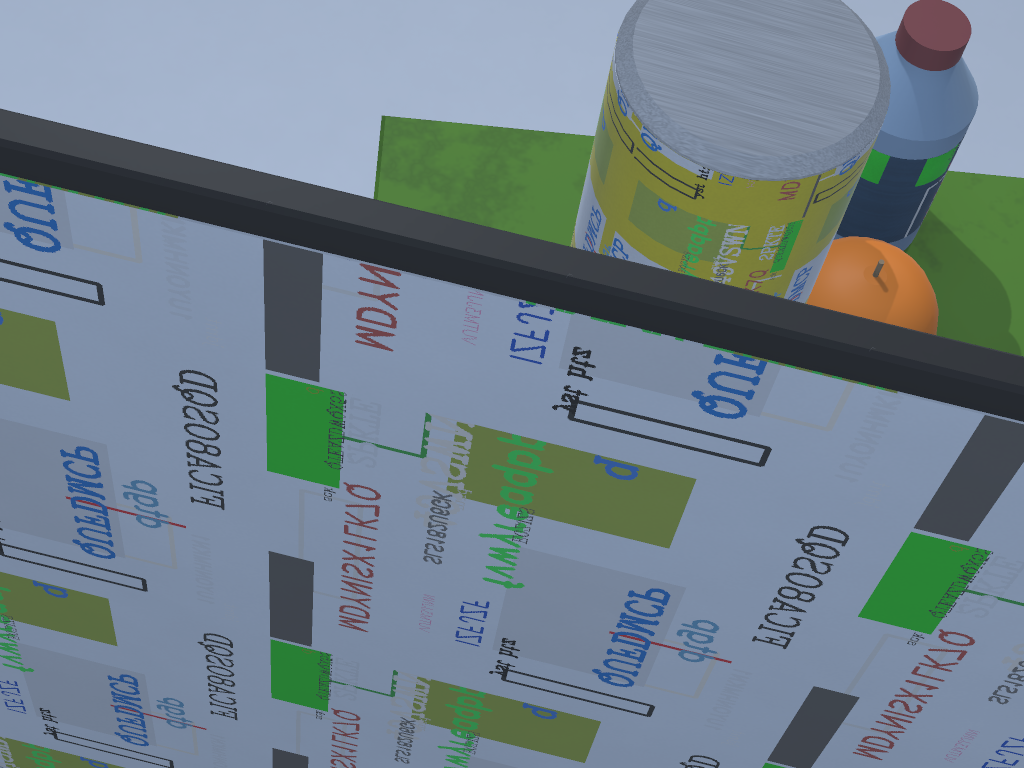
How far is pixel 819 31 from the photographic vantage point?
0.497 metres

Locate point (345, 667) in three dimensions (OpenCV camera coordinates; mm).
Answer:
(-44, 74, 488)

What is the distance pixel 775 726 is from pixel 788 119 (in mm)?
154

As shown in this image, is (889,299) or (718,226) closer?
(718,226)

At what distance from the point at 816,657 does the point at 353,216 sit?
16.4 cm

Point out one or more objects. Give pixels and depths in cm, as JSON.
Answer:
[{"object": "can", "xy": [733, 139], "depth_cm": 47.5}]

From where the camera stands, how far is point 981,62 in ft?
7.267

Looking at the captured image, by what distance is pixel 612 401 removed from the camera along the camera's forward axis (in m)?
0.352

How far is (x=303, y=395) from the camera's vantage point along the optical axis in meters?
0.375

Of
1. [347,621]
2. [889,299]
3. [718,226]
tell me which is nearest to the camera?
[347,621]

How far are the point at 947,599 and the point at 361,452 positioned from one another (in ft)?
0.412

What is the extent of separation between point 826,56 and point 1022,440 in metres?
0.187

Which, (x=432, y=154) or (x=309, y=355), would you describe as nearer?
(x=309, y=355)

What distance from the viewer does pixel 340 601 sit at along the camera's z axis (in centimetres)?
45.4

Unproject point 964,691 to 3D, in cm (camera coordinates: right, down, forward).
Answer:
(10.2, 6.9, 42.1)

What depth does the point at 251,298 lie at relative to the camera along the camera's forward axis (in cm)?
35.0

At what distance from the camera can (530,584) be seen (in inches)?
16.68

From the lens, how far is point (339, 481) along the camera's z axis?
0.402 m
